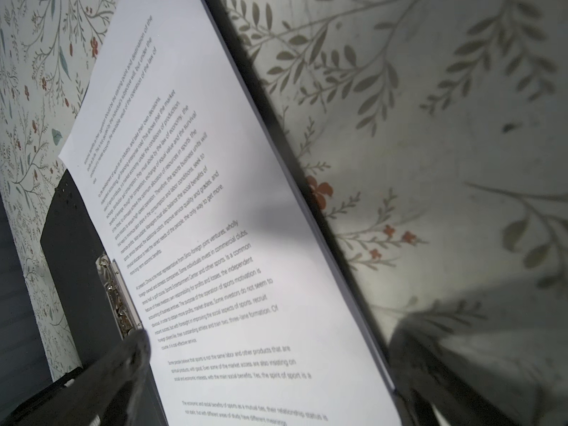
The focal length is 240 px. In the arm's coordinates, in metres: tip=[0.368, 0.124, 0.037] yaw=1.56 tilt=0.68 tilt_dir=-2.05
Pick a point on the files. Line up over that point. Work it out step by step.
Files: at (236, 220)
Spot straight below the gripper: (299, 310)
Gap right in the image ≈ -0.037 m
Gap up in the image ≈ 0.038 m
Image right, in the arm's axes = (cos(yaw), sin(yaw)) = (cos(1.56), sin(1.56)) = (0.011, 1.000)
Image up, in the arm's axes = (-sin(yaw), cos(yaw)) = (-1.000, 0.011)
Move = gap right × image right + gap up × image up = -0.037 × (0.011, 1.000) + 0.038 × (-1.000, 0.011) = (-0.038, -0.037) m
Target = tip + move = (0.368, 0.124) + (-0.038, -0.037) = (0.330, 0.087) m
Distance to move = √((-0.038)² + (-0.037)²) = 0.053 m
Lined up before the move (within 0.02 m)? 0.053 ≥ 0.02, so no
